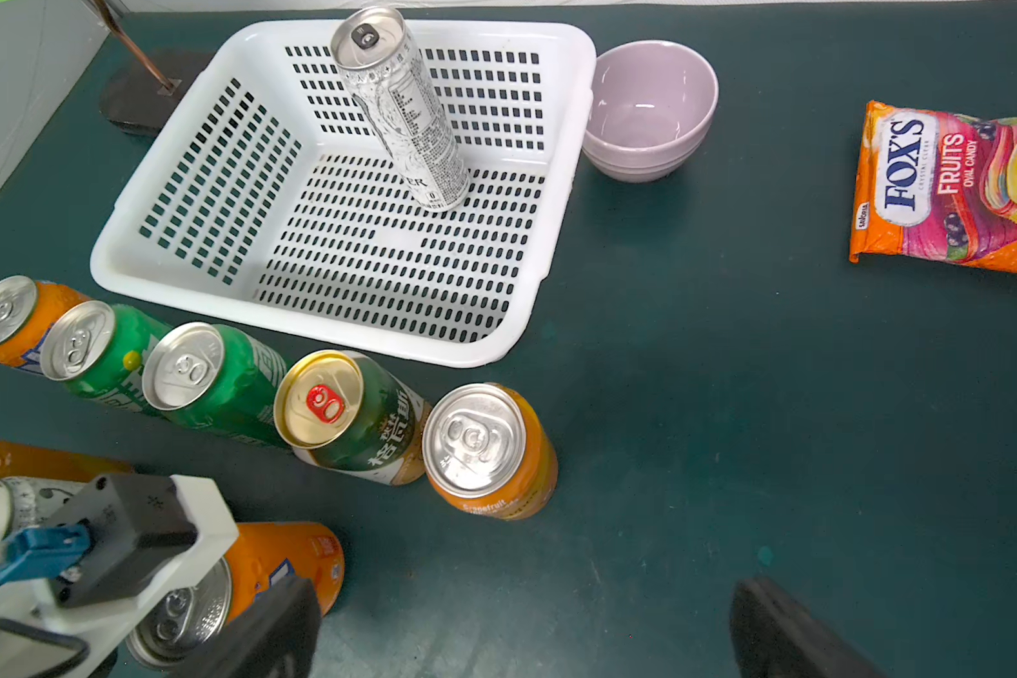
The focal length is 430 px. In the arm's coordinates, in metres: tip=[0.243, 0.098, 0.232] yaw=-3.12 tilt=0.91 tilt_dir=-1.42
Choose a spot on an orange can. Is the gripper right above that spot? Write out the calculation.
Orange can: pixel (491, 464)
Spot straight below the gripper: (568, 583)
Offset right in the picture ≈ -0.030 m
Offset up in the picture ≈ 0.052 m
Picture right, in the arm's axes = (cos(yaw), sin(yaw)) = (cos(-3.12), sin(-3.12)) = (-1.000, -0.022)
Picture up, in the arm's axes = (-sin(yaw), cos(yaw)) = (0.022, -1.000)
Move = offset right × picture right + offset up × picture up = -0.030 × (-1.000, -0.022) + 0.052 × (0.022, -1.000) = (0.031, -0.051) m
New position = tip + move = (0.243, 0.098) + (0.031, -0.051) = (0.274, 0.047) m
Length of the move = √(0.031² + (-0.051)²) = 0.060 m
Lined up (within 0.02 m)? 0.060 ≥ 0.02, so no
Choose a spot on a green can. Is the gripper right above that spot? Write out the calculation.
Green can: pixel (100, 342)
Spot straight below the gripper: (568, 583)
Offset right in the picture ≈ -0.300 m
Offset up in the picture ≈ 0.133 m
Picture right, in the arm's axes = (cos(yaw), sin(yaw)) = (cos(-3.12), sin(-3.12)) = (-1.000, -0.022)
Picture up, in the arm's axes = (-sin(yaw), cos(yaw)) = (0.022, -1.000)
Move = offset right × picture right + offset up × picture up = -0.300 × (-1.000, -0.022) + 0.133 × (0.022, -1.000) = (0.303, -0.126) m
New position = tip + move = (0.243, 0.098) + (0.303, -0.126) = (0.546, -0.028) m
Length of the move = √(0.303² + (-0.126)²) = 0.328 m
Lined up (within 0.02 m)? 0.328 ≥ 0.02, so no
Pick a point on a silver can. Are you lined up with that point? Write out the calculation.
Silver can: pixel (375, 52)
Spot straight below the gripper: (568, 583)
Offset right in the picture ≈ -0.109 m
Offset up in the picture ≈ 0.301 m
Picture right, in the arm's axes = (cos(yaw), sin(yaw)) = (cos(-3.12), sin(-3.12)) = (-1.000, -0.022)
Picture up, in the arm's axes = (-sin(yaw), cos(yaw)) = (0.022, -1.000)
Move = offset right × picture right + offset up × picture up = -0.109 × (-1.000, -0.022) + 0.301 × (0.022, -1.000) = (0.116, -0.299) m
New position = tip + move = (0.243, 0.098) + (0.116, -0.299) = (0.359, -0.201) m
Length of the move = √(0.116² + (-0.299)²) = 0.321 m
Lined up (within 0.02 m)? 0.321 ≥ 0.02, so no
